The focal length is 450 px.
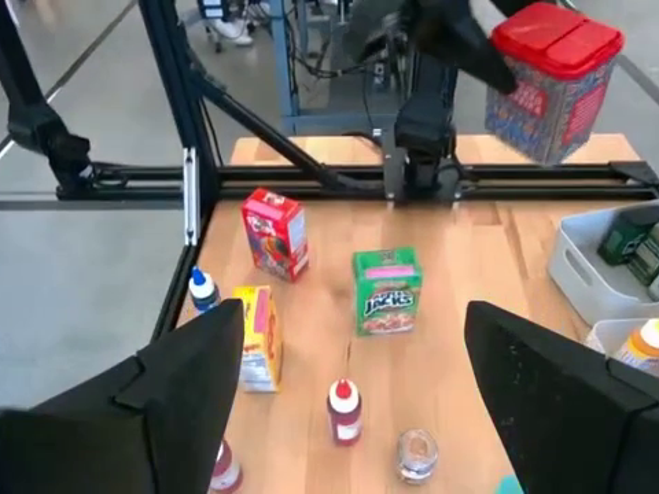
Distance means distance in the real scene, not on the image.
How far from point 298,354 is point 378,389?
0.108 meters

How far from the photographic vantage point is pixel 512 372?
0.087m

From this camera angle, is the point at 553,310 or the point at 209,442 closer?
the point at 209,442

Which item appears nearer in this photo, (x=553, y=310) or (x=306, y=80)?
(x=553, y=310)

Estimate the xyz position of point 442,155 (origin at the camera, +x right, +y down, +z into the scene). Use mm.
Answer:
(175, -142, 696)

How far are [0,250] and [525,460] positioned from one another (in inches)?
92.13

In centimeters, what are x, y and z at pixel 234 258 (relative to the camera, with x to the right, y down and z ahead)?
(-14.7, 1.7, 68.0)

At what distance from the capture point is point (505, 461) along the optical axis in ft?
1.540

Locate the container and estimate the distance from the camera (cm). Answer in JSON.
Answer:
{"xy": [549, 74], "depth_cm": 26.4}

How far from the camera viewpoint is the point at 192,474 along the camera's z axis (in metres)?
0.075

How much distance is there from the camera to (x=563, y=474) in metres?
0.073

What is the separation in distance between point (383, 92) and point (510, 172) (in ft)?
5.295

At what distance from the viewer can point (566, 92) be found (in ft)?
0.868

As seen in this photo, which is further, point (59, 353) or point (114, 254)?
point (114, 254)

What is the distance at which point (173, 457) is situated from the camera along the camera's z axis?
6.7 centimetres

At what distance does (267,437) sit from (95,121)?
2.595m

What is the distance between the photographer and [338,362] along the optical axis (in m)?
0.555

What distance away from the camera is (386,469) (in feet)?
1.533
